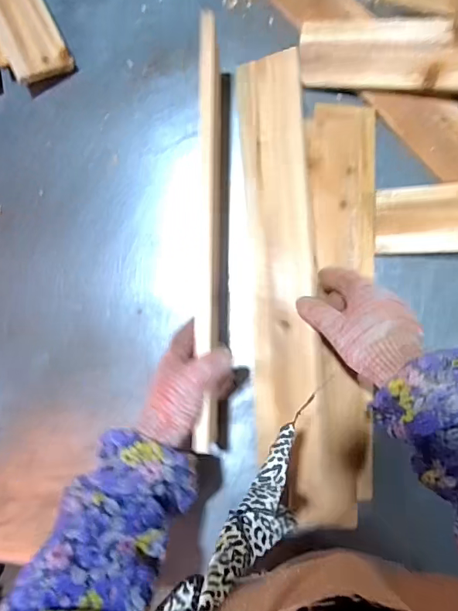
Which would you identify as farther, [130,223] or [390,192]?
[130,223]

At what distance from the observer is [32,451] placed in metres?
0.604

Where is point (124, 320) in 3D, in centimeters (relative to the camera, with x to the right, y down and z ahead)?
(-14.2, 2.0, 59.9)

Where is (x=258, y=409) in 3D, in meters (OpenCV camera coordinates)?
(0.035, 0.121, 0.515)

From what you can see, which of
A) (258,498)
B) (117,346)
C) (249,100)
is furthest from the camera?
(117,346)

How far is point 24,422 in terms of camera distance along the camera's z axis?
0.604 m

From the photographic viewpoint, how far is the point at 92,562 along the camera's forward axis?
1.208ft

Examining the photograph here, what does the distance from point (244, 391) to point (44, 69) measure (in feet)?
1.680

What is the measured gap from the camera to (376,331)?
0.424m

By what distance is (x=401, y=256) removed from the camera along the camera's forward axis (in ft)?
1.875

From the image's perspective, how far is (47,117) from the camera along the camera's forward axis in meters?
0.620

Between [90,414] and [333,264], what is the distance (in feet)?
1.251

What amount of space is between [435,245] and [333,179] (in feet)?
0.496

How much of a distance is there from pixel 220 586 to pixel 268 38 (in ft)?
2.087

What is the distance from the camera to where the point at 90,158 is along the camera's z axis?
62.0 cm

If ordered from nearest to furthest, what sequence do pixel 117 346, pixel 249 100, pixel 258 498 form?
1. pixel 258 498
2. pixel 249 100
3. pixel 117 346

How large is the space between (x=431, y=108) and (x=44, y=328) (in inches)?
22.89

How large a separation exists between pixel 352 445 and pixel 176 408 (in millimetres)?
235

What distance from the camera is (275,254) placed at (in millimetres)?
522

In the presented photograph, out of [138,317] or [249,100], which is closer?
[249,100]

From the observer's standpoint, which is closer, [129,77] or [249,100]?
[249,100]

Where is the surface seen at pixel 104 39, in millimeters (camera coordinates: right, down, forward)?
(-173, -370, 614)

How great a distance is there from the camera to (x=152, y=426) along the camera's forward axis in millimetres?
439
